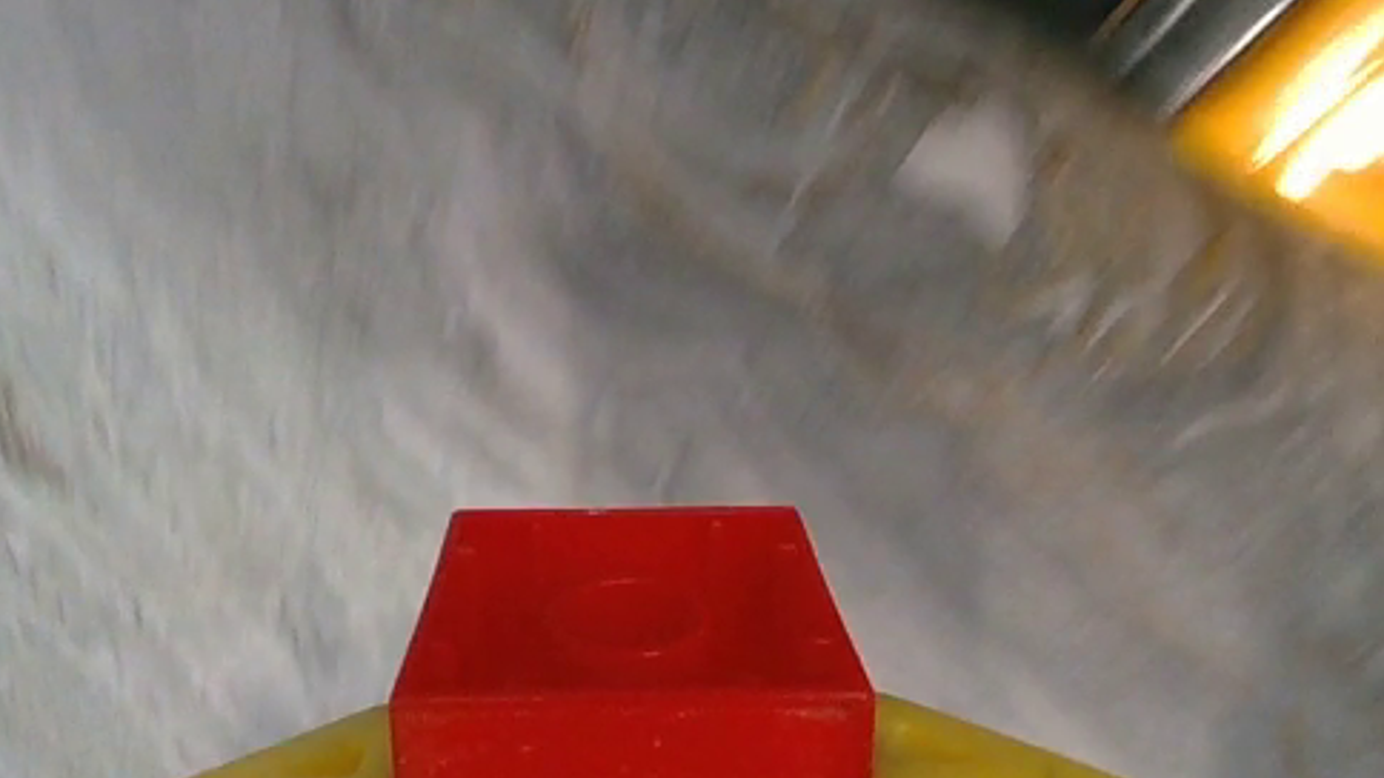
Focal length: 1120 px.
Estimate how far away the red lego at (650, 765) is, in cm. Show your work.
Real span ≈ 3.2 cm
Edges: (396, 765), (870, 765)
Span in the image = 870 - 396 = 474 px
Depth = focal length × real span / span in the image = 1120 × 3.2 / 474 = 7.6 cm
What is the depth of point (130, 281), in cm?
18.9
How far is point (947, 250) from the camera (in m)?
0.184
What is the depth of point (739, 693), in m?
0.077
